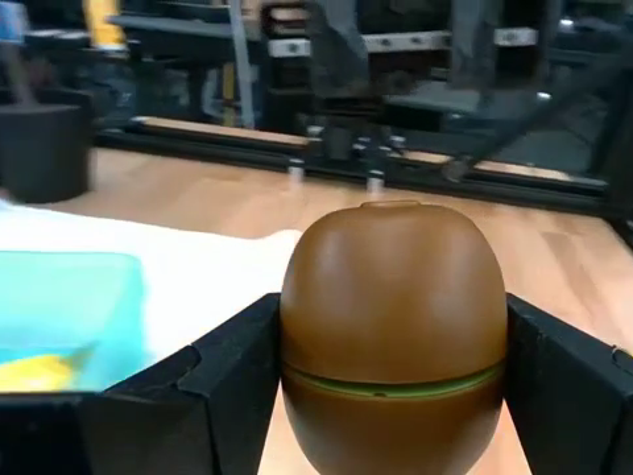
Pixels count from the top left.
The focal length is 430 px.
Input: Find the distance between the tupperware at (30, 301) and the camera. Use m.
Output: The tupperware at (30, 301) sits about 0.275 metres away.
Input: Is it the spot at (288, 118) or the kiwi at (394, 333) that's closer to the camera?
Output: Should be the kiwi at (394, 333).
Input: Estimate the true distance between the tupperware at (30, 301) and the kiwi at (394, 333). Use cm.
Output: It comes to 27.6 centimetres.
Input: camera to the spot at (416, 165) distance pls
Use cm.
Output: Looks like 57.7 centimetres.
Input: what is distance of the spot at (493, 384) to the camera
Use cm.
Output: I'd say 8.1 centimetres.
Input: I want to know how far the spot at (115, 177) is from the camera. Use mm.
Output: Looks like 546 millimetres.
